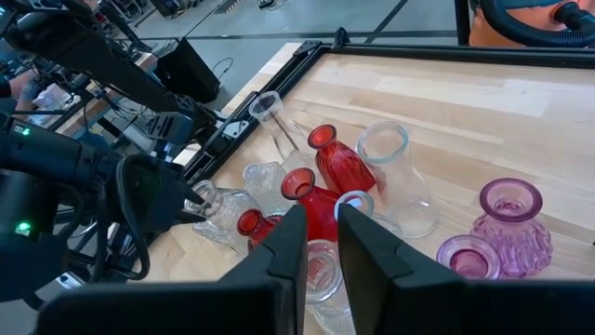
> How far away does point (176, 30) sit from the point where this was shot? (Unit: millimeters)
4537
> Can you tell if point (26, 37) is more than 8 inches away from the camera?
yes
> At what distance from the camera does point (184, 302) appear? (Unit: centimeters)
3.6
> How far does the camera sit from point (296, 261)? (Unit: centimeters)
6.4
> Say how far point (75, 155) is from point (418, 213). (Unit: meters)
0.368
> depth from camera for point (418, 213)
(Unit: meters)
0.376
